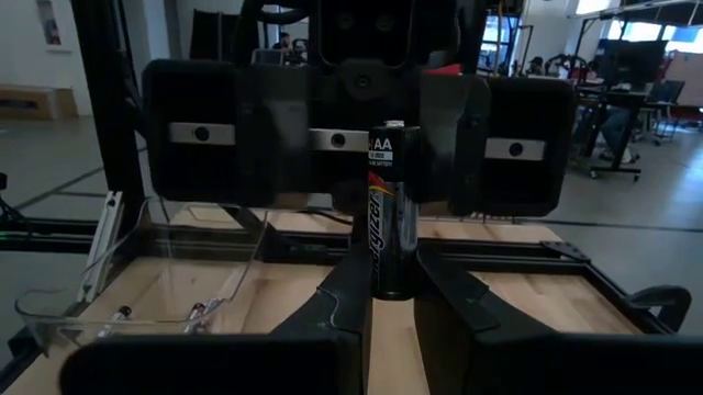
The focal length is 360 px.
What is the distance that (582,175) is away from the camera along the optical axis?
170.37 inches

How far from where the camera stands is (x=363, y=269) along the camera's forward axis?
0.086m

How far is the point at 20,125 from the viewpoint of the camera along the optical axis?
14.552 feet

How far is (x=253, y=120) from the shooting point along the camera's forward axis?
143mm

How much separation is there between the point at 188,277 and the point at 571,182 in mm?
4436

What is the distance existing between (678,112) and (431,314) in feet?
23.644

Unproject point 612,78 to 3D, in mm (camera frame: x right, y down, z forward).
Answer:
(2965, -1396, 4067)

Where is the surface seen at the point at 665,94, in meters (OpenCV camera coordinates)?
(4.215, -1.425, 4.803)

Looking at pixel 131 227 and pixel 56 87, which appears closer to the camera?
pixel 131 227

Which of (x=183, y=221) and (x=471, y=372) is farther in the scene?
(x=183, y=221)

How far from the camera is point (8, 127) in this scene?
434.4 centimetres

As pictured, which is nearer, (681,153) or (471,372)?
(471,372)

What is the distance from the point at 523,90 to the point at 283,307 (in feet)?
1.321

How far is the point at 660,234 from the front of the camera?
9.479 feet

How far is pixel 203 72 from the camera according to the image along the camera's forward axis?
0.468 feet

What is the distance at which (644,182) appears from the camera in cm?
419.3

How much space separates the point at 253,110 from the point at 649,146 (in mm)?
7040

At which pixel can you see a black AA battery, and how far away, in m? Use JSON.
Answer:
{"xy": [391, 209], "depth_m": 0.096}
